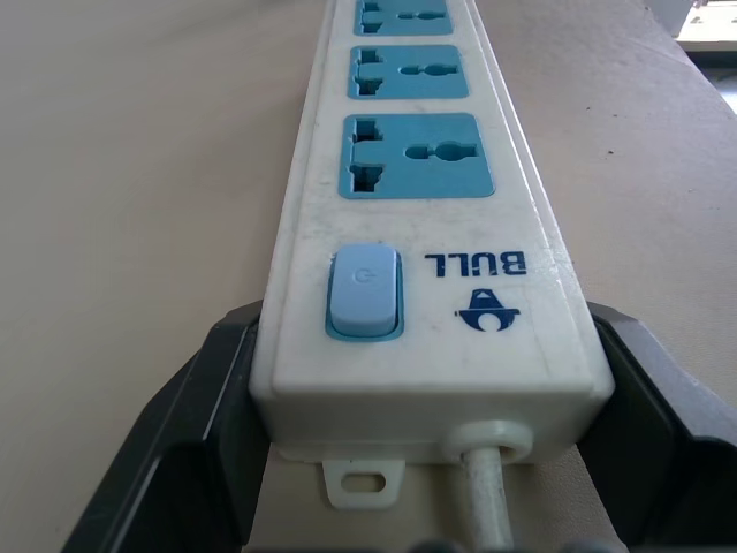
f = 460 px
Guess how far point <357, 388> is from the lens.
6.8 centimeters

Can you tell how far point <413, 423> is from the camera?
7.4 centimeters

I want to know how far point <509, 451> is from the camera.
7.8 centimeters

